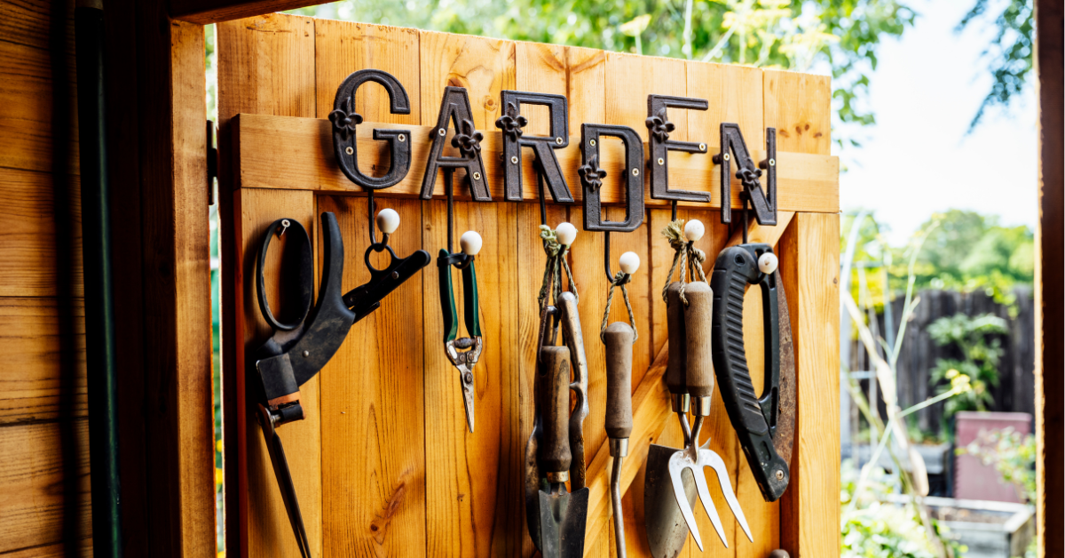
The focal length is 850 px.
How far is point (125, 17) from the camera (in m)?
0.748
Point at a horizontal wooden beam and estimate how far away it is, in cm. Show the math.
Position in the image: (319, 165)
Edge pixels: (233, 148), (838, 187)
Size in the image = √((838 − 233)² + (187 − 148)²) = 606 px
Physical size ≈ 58.0 cm
Depth = focal length × physical size ÷ size in the image = 850 × 58.0 ÷ 606 = 81.4 cm
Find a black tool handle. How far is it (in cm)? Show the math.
Position in the image: (736, 366)
Edge pixels: (734, 246), (768, 500)
Size in the image = √((768 − 734)² + (500 − 246)²) = 256 px
Physical size ≈ 27.3 cm
Depth = focal length × physical size ÷ size in the image = 850 × 27.3 ÷ 256 = 90.6 cm
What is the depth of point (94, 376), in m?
0.727
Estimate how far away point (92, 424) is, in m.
0.728
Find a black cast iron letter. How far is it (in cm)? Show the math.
Position in the image: (355, 118)
Edge pixels: (363, 69), (376, 189)
Size in the image = √((376 − 363)² + (189 − 69)²) = 121 px
Physical size ≈ 11.3 cm
Depth = focal length × physical size ÷ size in the image = 850 × 11.3 ÷ 121 = 79.4 cm
